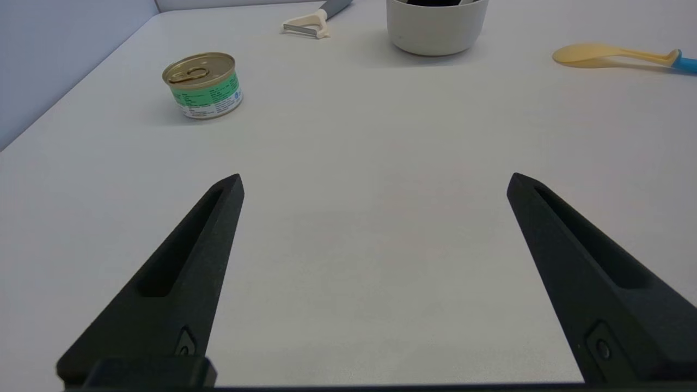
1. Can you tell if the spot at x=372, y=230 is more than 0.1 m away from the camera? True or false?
true
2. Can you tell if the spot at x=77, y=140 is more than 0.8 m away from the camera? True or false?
false
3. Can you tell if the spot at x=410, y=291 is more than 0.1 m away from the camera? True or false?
true
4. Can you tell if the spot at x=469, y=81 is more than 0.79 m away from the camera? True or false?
false
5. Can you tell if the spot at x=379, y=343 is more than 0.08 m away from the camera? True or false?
true
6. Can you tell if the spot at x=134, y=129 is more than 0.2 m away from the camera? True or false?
true
